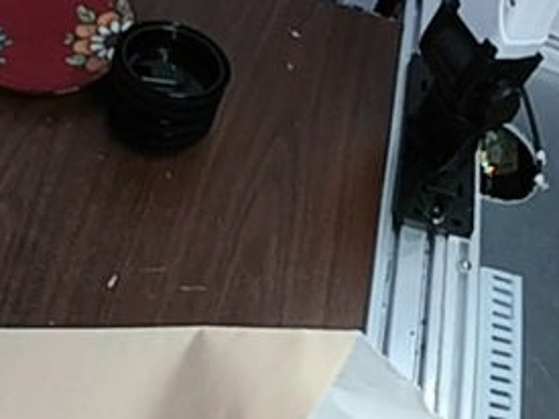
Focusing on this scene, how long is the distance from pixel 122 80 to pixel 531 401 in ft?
1.268

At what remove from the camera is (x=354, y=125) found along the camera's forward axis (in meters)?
0.596

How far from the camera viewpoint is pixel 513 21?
0.434m

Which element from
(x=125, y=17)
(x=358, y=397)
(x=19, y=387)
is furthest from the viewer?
(x=125, y=17)

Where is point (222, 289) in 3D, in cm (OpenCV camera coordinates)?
(-4.1, 5.7, 48.7)

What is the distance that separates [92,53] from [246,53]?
0.464 feet

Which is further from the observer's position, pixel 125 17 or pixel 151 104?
pixel 125 17

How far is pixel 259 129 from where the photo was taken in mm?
571

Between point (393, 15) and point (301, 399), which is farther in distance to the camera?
point (393, 15)

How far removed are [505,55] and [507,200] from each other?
0.172 metres

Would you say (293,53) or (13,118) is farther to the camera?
(293,53)

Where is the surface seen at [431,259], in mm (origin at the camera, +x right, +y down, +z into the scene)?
(122, 41, 538)

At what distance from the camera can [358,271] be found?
51.9 centimetres

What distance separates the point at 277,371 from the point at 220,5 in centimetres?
50.8

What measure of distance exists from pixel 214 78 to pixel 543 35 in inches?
9.78

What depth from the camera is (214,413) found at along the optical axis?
0.671 ft

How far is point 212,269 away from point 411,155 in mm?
205

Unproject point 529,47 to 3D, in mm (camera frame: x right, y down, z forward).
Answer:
(179, -115, 457)

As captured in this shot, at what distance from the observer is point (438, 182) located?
22.41 inches

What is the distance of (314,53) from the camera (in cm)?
63.3

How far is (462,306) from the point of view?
0.519 meters

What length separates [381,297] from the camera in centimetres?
50.8

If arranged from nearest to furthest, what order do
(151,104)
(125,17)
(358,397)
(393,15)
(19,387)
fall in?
(358,397)
(19,387)
(151,104)
(125,17)
(393,15)
